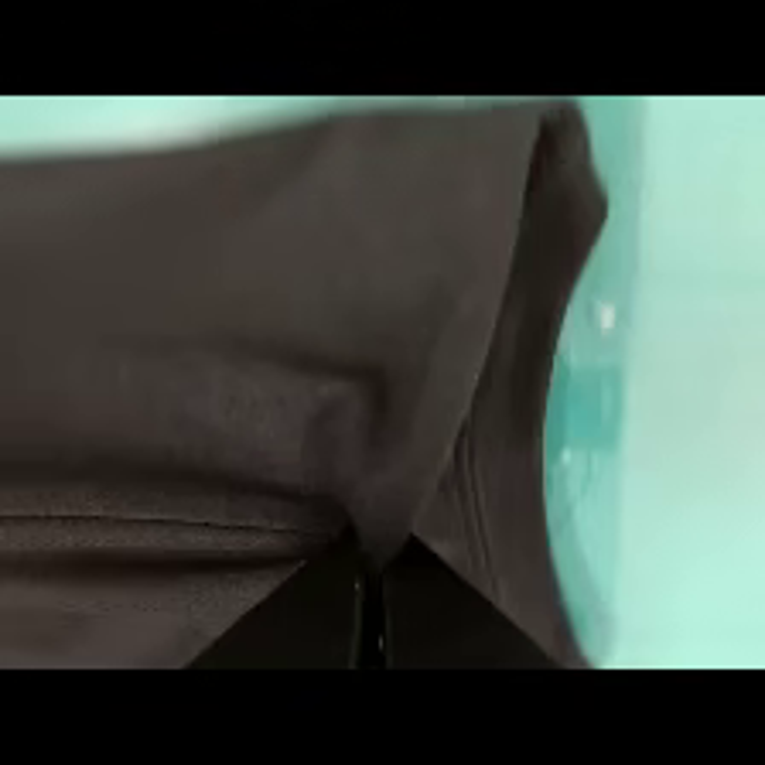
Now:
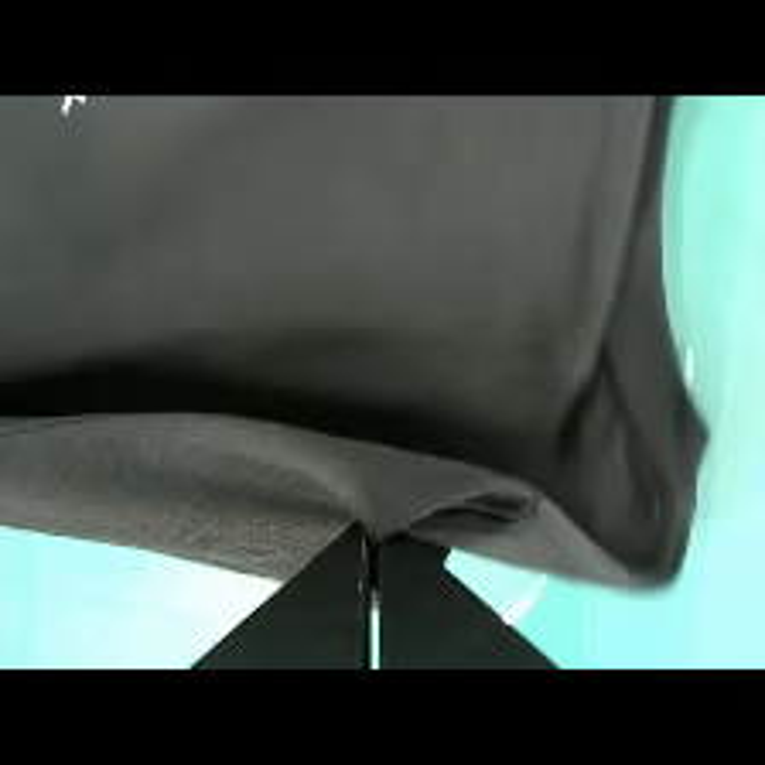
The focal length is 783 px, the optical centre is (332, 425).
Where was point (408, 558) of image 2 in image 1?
on the gripper
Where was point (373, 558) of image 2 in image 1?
on the gripper
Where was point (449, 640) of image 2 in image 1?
on the gripper
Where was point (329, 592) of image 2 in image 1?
on the gripper
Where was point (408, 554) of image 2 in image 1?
on the gripper
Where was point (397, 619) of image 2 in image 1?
on the gripper
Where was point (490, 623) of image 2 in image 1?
on the gripper
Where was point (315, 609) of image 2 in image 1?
on the gripper
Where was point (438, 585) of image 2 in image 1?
on the gripper
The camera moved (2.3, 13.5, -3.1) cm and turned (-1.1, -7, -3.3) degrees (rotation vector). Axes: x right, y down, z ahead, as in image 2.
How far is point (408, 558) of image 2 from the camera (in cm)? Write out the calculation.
In image 1: it moves with the camera, so can't triangulate
Estimated depth ≈ 14.0 cm
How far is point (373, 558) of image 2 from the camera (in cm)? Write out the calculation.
In image 1: it moves with the camera, so can't triangulate
Estimated depth ≈ 14.4 cm
